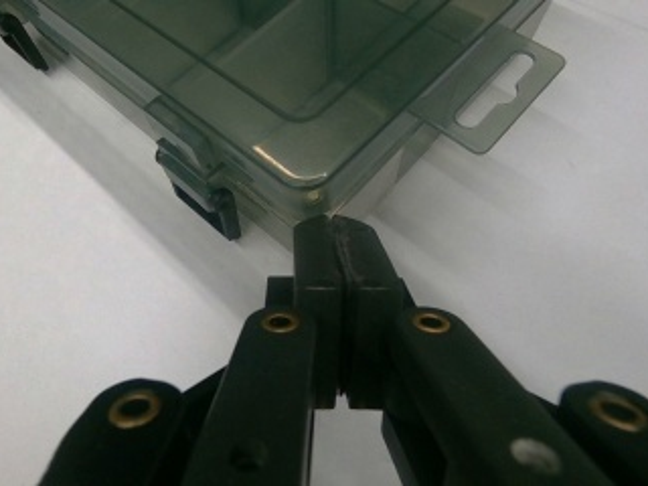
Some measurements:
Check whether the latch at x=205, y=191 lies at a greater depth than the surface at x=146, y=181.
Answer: No.
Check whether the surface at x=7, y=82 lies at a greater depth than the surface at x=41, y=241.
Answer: Yes.
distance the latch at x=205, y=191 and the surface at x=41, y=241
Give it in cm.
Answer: 7.1 cm.
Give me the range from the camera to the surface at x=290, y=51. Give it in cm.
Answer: 12.6 cm.
